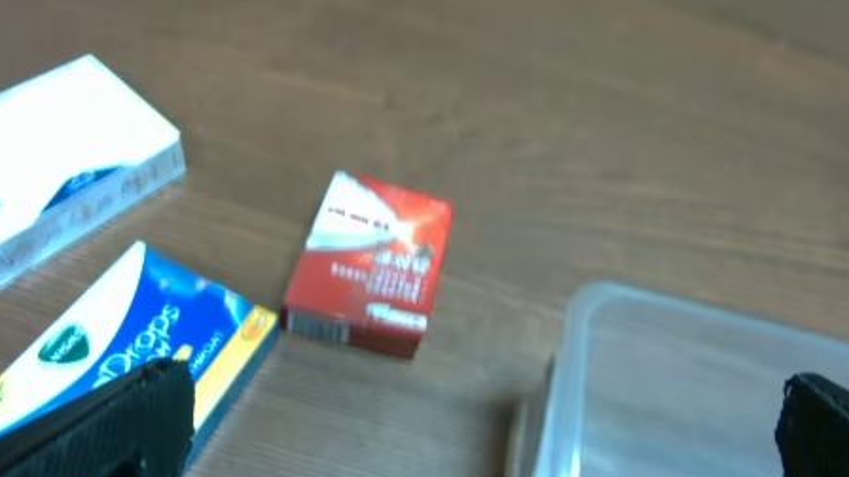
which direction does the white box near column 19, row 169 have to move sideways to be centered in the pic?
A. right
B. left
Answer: A. right
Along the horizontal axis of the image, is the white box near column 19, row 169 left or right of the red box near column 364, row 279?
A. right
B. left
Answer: B. left
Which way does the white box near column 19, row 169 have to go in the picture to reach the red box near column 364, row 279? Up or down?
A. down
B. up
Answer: A. down
